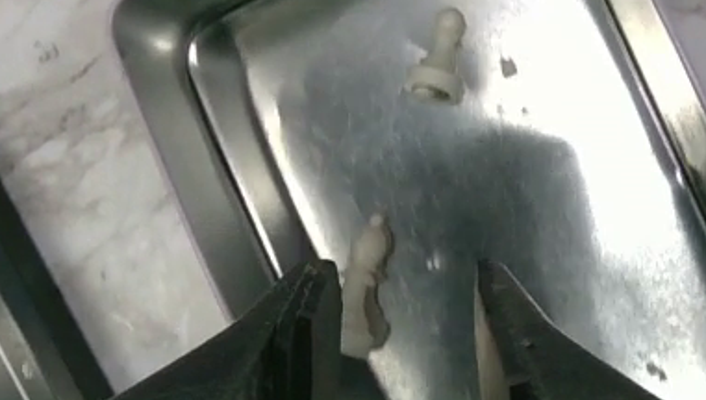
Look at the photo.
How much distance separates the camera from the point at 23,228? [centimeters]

24.6

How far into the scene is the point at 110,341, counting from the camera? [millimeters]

243

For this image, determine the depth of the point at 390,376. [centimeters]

22.5

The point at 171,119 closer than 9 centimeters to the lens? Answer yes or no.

No.

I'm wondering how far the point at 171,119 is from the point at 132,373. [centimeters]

7.9

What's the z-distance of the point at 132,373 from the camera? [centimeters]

24.2

